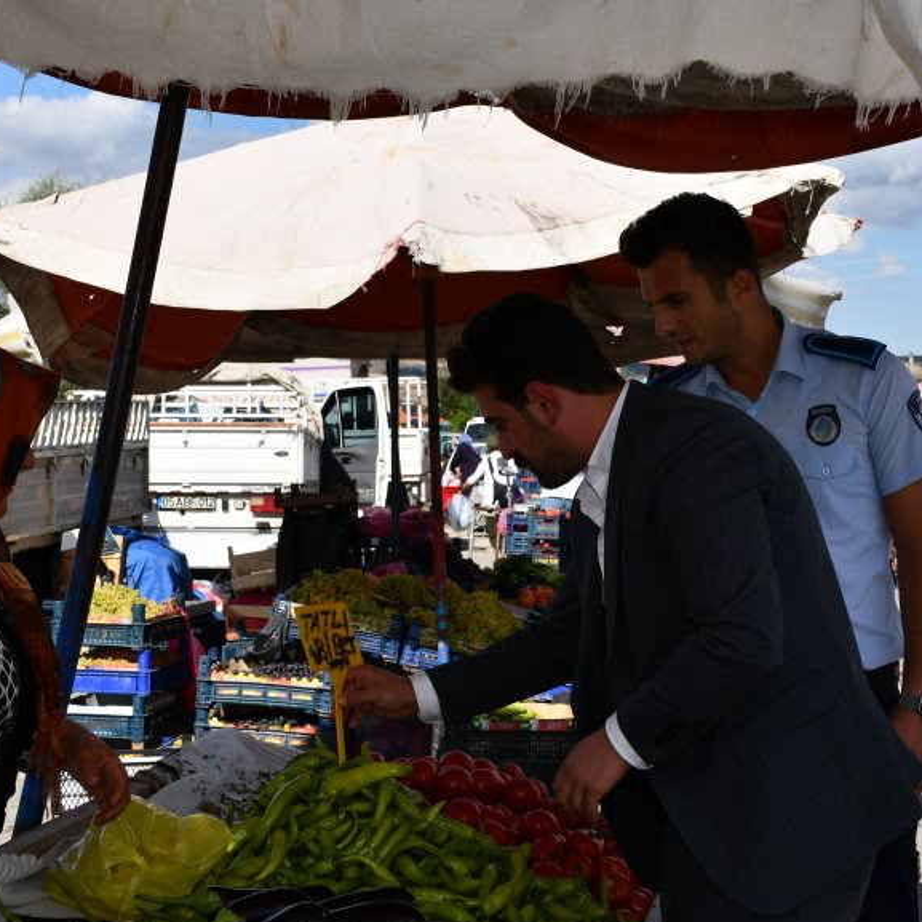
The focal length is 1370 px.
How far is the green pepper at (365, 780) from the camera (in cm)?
295.7
